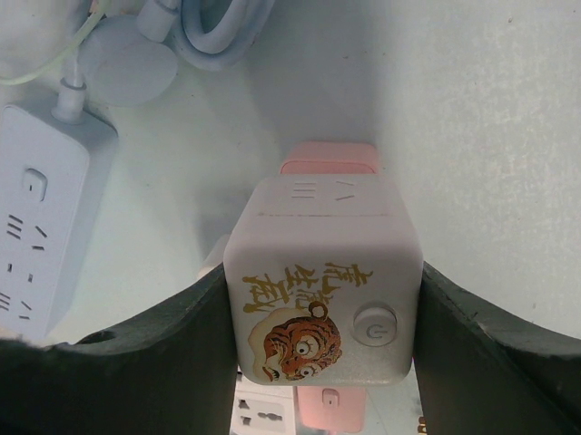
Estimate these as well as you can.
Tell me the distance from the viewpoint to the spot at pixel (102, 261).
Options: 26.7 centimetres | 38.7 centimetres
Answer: 26.7 centimetres
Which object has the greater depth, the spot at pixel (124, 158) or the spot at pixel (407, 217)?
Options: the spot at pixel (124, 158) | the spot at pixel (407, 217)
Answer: the spot at pixel (124, 158)
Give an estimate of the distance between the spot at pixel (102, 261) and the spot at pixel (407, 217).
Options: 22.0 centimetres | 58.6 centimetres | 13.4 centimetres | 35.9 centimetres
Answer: 22.0 centimetres
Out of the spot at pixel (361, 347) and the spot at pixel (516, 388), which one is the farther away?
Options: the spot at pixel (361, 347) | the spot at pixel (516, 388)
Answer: the spot at pixel (361, 347)
